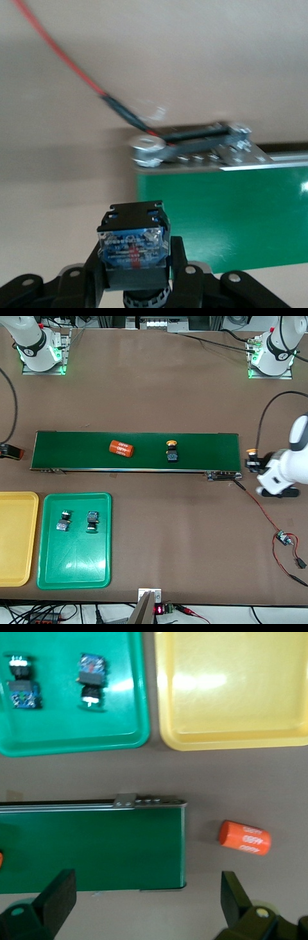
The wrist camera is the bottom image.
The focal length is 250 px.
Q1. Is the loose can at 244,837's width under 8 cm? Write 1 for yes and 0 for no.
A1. 1

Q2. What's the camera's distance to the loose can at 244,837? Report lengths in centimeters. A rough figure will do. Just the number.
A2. 44

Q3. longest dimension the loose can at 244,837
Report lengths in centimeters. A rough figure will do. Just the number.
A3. 9

